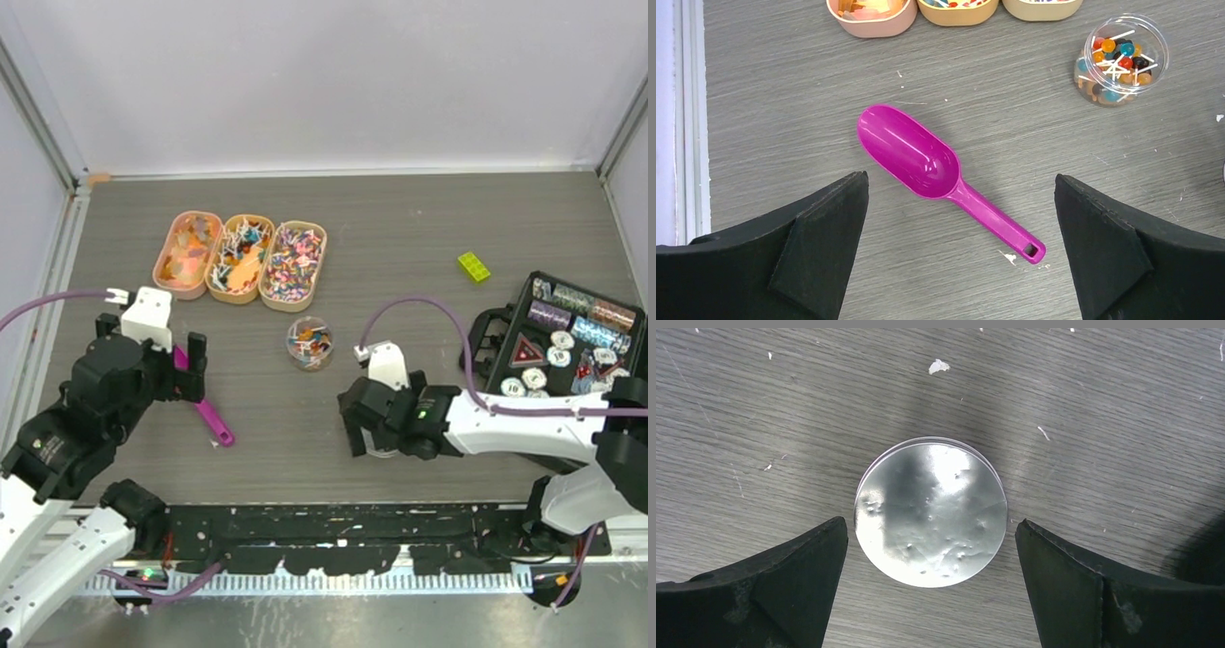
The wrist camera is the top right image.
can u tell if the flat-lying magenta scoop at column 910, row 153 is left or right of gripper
Left
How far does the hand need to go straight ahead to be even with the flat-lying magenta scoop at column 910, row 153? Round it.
Around 0.13 m
